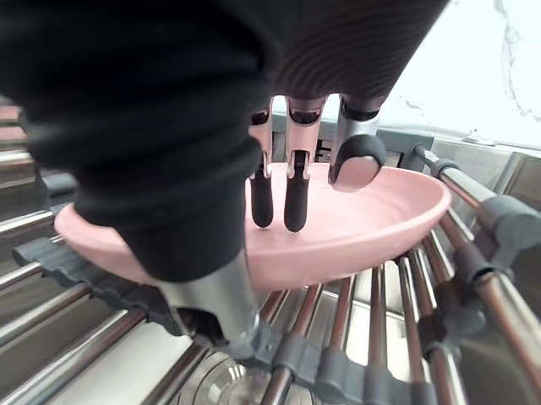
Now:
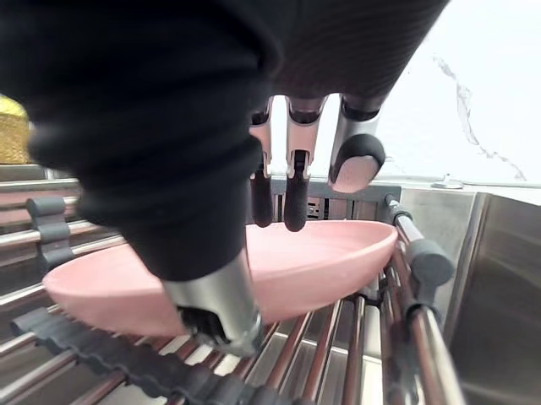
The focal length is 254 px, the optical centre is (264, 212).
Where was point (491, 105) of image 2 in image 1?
[537, 55]
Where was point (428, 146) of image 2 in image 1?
[461, 95]
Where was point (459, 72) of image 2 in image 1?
[511, 12]
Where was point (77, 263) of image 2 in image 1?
hidden
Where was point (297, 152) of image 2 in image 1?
on the gripper
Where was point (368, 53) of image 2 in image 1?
on the gripper
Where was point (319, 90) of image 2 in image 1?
on the gripper
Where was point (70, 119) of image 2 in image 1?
on the gripper
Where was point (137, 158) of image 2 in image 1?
on the gripper
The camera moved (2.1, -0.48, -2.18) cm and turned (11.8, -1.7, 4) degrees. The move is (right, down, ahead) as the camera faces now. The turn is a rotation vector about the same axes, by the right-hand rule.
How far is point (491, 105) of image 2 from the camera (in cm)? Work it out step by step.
Same point in image 1: (537, 55)
Lens distortion: too large to triangulate
Depth by eye ~ 35.0 cm
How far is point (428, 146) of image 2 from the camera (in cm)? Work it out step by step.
Same point in image 1: (461, 95)
Lens distortion: small
Corrected for the turn = (461, 95) rotated by (-11.8, 1.7, -4) degrees = (452, 139)
Parallax in x = 452 - 428 = 24 px
Pixels from centre = 452 - 264 = 188 px
Depth = (focal length * move right - pixels from centre * move ahead) / parallax = (254 * 2.1 - 188 * (-2.18)) / 24 = (533.4 - (-409.84)) / 24 = 943.24 / 24 = 39.3 cm
